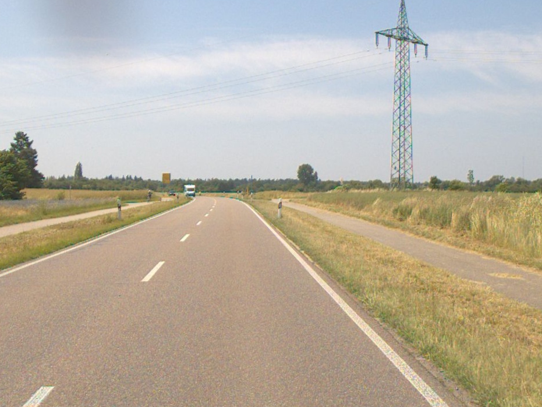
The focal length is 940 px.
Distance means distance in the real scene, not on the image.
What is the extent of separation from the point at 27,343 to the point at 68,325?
122 cm

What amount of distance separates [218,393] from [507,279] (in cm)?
1391

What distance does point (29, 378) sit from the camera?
761 cm

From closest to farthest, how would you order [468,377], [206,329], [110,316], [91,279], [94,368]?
[468,377] → [94,368] → [206,329] → [110,316] → [91,279]

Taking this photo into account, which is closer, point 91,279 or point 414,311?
point 414,311

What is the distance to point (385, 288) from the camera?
13.8 m

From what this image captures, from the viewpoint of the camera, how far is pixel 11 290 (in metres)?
14.5

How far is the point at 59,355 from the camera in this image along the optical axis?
28.3 feet

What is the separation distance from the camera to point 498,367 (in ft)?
25.4

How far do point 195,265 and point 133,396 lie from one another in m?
11.8

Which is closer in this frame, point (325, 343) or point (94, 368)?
point (94, 368)

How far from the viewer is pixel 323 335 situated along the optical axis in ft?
32.7

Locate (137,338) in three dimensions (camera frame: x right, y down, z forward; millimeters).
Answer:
(-1357, 1310, 9585)

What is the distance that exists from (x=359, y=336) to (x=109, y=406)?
3825 mm

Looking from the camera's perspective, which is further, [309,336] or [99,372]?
[309,336]

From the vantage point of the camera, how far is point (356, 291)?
13.9m

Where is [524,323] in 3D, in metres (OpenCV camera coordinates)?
(3.25, 1.46, 12.12)

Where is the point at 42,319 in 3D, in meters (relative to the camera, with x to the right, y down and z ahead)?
(-2.69, 1.30, 11.05)

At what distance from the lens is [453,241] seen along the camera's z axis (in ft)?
101

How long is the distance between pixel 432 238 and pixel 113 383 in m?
26.9

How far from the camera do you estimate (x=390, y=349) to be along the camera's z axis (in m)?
9.13

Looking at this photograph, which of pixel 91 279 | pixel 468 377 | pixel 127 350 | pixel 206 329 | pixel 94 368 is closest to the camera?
pixel 468 377

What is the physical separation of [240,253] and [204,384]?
1457cm
